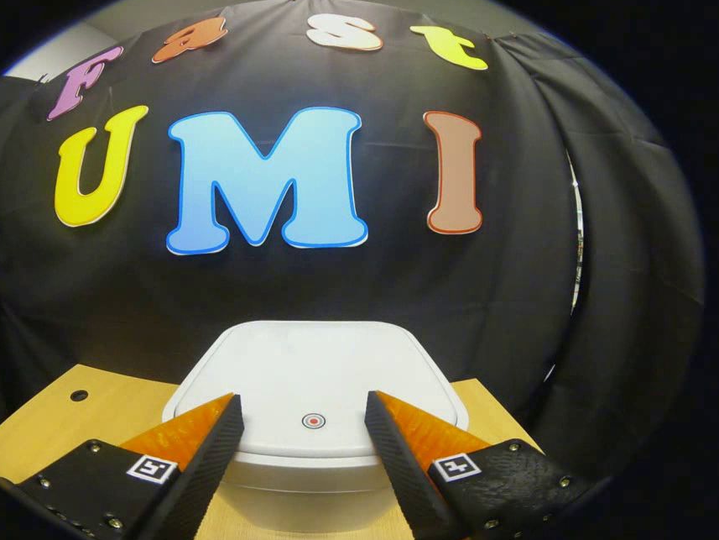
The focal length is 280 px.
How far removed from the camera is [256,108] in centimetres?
37.3

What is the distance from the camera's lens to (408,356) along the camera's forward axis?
224 mm

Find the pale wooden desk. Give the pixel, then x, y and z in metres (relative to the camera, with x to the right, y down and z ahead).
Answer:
[100,416], at (-0.482, 0.320, 0.248)

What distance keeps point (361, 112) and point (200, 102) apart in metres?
0.304

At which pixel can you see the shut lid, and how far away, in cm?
(318, 382), 17.9 cm

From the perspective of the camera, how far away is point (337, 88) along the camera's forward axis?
1.325ft

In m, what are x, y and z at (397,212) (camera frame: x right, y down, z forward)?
(0.070, -0.117, 0.467)

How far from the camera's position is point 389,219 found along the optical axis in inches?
18.28

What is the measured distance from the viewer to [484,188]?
0.511 metres

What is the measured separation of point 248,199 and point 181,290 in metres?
0.221

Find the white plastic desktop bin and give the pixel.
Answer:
[310,449]

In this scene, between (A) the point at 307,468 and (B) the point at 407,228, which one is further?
(B) the point at 407,228

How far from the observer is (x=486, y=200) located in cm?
51.8

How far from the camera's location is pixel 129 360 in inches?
15.67

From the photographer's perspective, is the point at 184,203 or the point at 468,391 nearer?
the point at 184,203

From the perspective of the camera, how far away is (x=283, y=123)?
0.388 meters

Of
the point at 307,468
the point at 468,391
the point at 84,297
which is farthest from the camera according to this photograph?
the point at 468,391

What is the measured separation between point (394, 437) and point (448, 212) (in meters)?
0.479

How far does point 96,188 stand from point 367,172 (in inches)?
21.15

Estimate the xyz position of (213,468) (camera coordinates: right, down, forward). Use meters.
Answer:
(-0.053, 0.091, 0.067)
